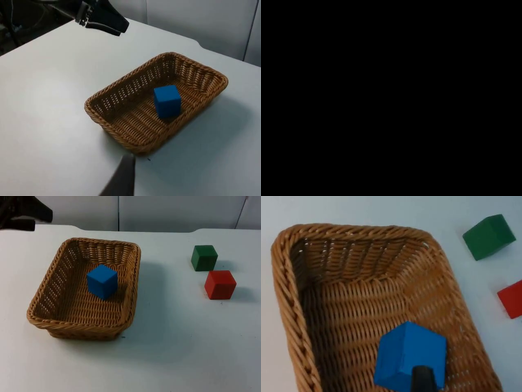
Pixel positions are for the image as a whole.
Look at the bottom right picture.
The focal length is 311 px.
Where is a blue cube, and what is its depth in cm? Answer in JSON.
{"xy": [410, 357], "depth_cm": 29.1}
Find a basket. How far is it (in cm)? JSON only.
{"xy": [289, 297], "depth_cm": 24.4}
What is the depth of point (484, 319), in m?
0.484
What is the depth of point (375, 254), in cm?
34.0
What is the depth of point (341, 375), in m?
0.304
